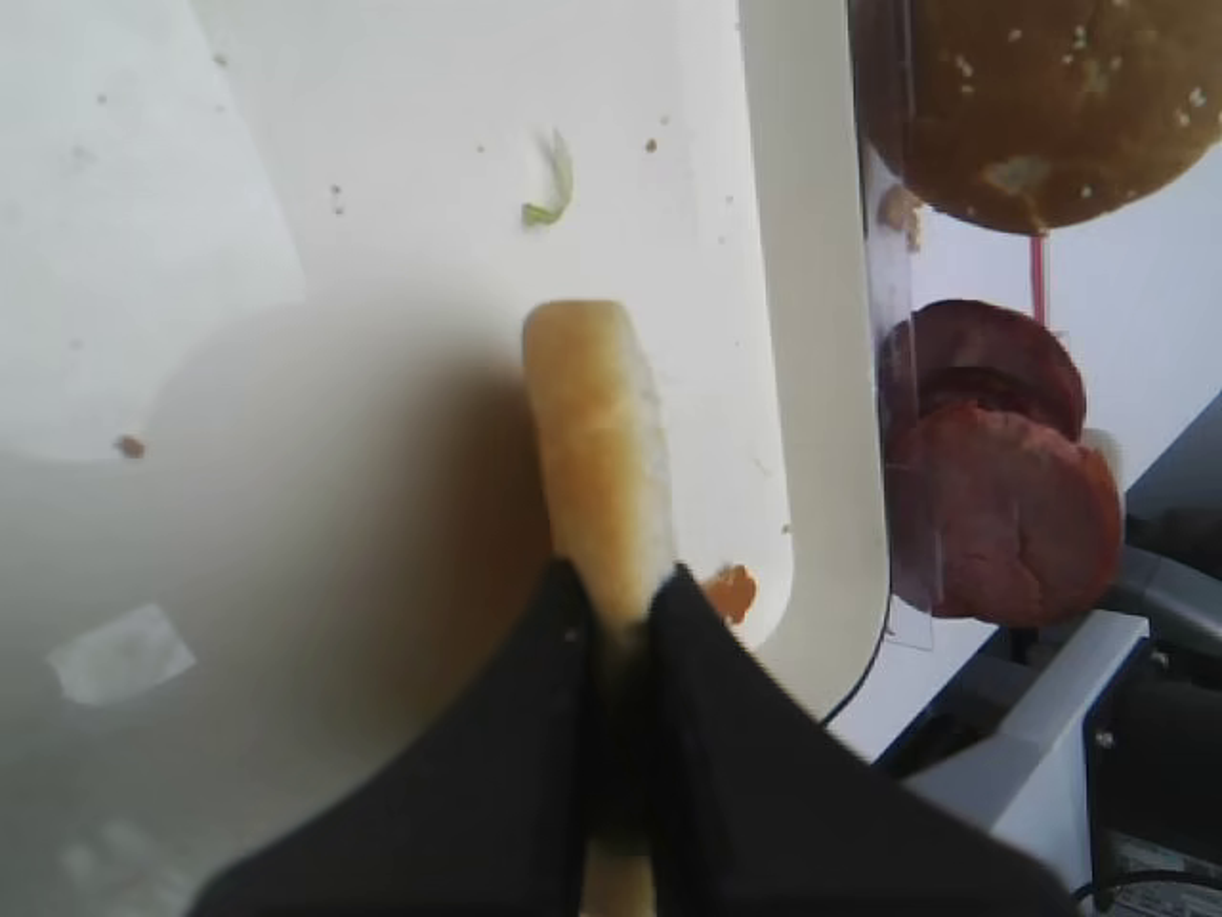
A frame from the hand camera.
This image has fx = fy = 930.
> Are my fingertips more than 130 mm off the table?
no
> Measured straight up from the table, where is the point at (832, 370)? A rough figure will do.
15 mm
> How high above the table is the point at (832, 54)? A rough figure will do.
20 mm
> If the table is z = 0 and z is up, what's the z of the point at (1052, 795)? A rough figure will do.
24 mm
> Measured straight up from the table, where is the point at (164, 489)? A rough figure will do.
0 mm
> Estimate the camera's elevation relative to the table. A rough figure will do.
140 mm
